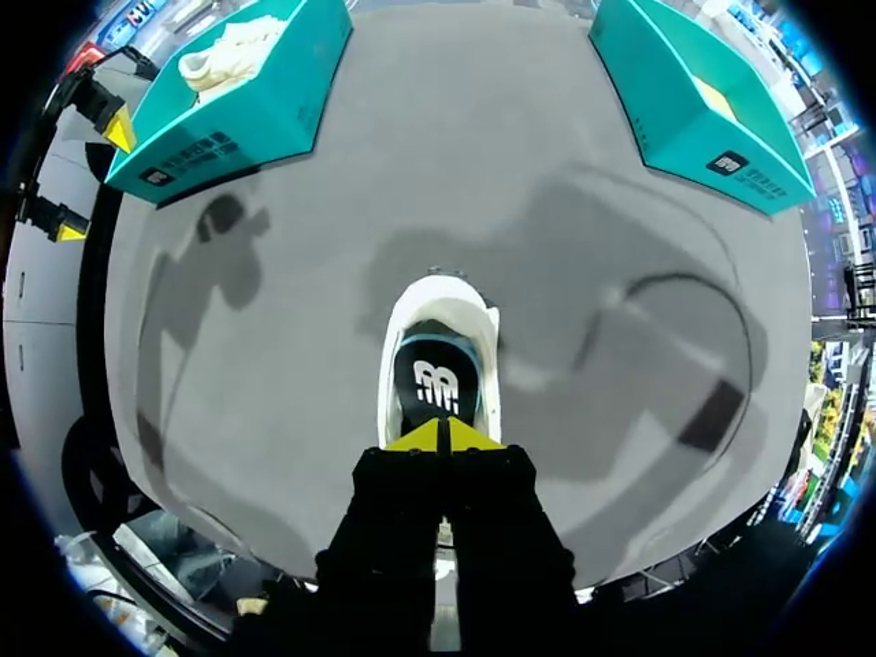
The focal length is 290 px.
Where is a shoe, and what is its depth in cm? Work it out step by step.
Pixel: (440, 356)
Edges: (381, 361), (496, 361)
Apparent size = 496 - 381 = 115 px
Real size: about 7.6 cm
Depth = focal length * real size / apparent size = 290 * 7.6 / 115 = 19.2 cm
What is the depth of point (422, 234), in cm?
27.5
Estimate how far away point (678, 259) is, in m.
0.260
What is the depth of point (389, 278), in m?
0.276
